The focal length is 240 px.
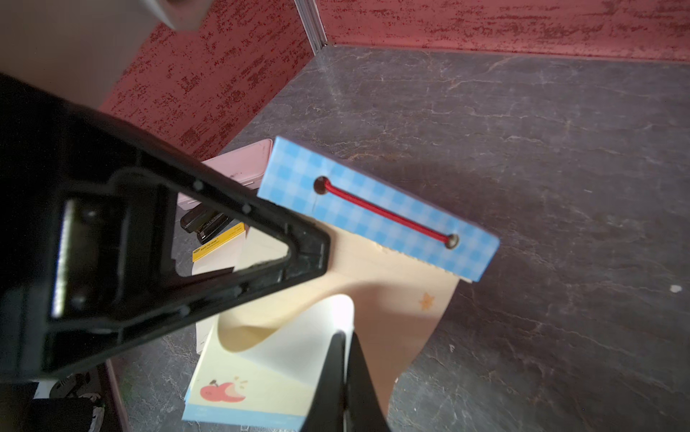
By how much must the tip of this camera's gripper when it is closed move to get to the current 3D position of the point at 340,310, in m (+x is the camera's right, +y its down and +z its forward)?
(-0.001, -0.016, -0.005)

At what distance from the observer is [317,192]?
0.266ft

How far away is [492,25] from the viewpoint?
0.412 m

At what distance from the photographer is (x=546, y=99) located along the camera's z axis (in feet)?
1.081

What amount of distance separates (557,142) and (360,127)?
270 millimetres

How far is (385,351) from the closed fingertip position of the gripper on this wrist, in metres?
0.022

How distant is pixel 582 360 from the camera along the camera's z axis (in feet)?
0.633

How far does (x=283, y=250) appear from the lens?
89 mm

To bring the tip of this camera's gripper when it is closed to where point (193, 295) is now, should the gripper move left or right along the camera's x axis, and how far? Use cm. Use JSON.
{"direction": "left", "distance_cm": 4.6}

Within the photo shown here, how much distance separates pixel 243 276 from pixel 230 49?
61.6cm

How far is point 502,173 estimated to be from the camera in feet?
0.969

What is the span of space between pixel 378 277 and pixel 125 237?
8.4 centimetres

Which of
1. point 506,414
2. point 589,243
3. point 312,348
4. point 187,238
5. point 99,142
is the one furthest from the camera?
point 187,238

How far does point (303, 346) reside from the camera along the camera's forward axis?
9.4 cm

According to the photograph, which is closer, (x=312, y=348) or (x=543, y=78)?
(x=312, y=348)

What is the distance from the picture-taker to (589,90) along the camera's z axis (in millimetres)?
315

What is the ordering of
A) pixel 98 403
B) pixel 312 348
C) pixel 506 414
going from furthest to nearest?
pixel 98 403, pixel 506 414, pixel 312 348

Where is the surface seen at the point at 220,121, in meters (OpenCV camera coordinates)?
(-0.287, -0.199, 0.578)

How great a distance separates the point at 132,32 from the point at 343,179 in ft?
0.294

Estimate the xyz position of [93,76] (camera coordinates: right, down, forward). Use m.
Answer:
(-0.084, -0.043, 0.082)

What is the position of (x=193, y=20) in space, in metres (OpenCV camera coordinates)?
(-0.057, -0.069, 0.094)

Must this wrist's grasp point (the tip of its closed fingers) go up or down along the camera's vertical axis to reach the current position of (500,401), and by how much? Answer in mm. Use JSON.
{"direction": "down", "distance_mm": 94}

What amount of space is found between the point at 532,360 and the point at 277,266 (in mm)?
239

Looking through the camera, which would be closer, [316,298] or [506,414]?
[316,298]

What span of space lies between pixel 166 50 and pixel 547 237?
0.656m

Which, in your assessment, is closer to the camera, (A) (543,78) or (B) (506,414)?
(B) (506,414)

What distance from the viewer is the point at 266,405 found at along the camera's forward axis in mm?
107
